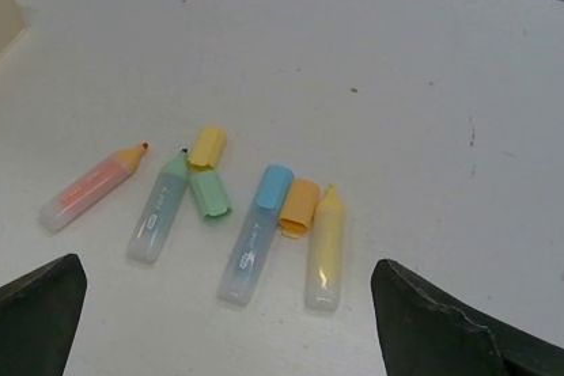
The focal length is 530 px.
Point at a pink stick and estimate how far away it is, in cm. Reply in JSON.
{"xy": [93, 188], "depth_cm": 41.4}
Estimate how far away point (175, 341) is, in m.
0.363
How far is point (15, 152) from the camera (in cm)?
44.7
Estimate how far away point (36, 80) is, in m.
0.491
